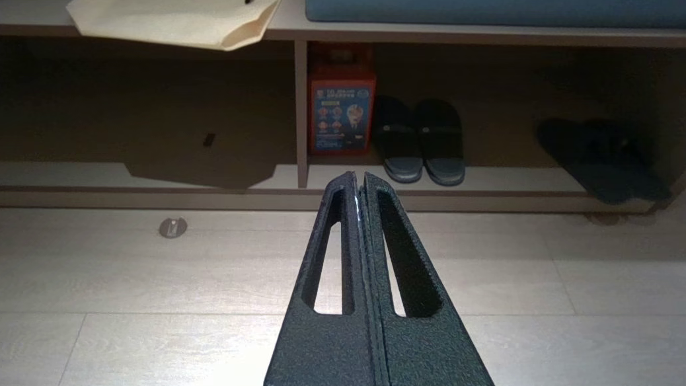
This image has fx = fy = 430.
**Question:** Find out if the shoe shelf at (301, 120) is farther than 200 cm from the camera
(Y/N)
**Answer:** N

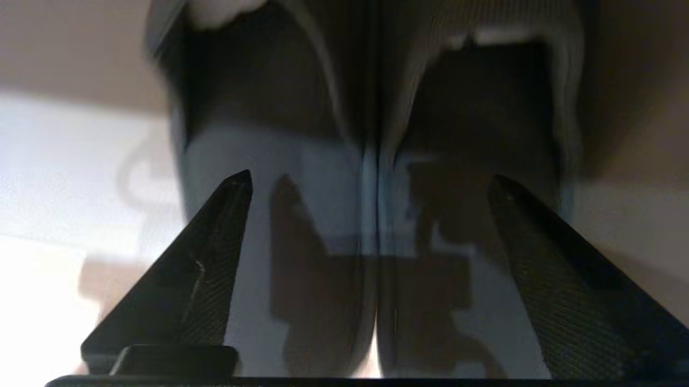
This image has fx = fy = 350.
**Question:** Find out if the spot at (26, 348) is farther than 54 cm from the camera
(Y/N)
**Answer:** N

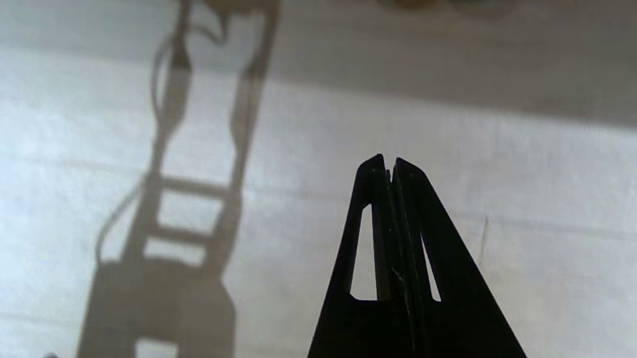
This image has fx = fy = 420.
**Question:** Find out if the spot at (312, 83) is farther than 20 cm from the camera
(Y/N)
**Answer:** Y

